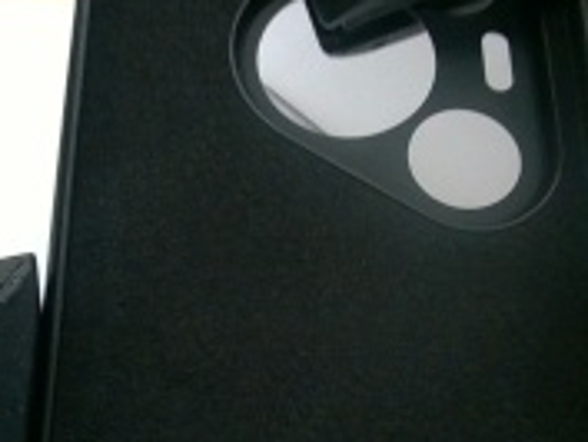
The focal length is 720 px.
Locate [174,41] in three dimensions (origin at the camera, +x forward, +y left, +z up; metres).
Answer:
(0.104, 0.017, 0.025)

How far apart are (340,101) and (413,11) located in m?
0.232

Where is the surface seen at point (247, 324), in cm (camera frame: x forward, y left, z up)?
(8.9, 0.6, -1.3)

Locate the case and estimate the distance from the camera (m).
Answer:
[337,387], 0.085 m

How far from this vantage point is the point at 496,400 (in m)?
0.086

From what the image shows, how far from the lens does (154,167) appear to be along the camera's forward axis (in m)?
0.097

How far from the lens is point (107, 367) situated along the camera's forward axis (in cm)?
8.5

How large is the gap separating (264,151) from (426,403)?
1.55 inches

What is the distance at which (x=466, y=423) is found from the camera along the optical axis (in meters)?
0.084

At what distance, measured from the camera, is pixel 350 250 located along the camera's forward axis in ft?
0.308

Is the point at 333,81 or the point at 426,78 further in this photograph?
the point at 333,81

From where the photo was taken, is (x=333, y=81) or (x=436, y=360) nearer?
(x=436, y=360)

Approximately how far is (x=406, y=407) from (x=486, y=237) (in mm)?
25

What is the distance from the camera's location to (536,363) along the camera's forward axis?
8.8 centimetres

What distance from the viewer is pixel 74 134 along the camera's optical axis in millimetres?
97

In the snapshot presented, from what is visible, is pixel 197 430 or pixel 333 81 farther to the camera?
pixel 333 81

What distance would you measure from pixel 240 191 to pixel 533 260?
39 mm

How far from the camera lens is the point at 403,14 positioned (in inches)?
4.55
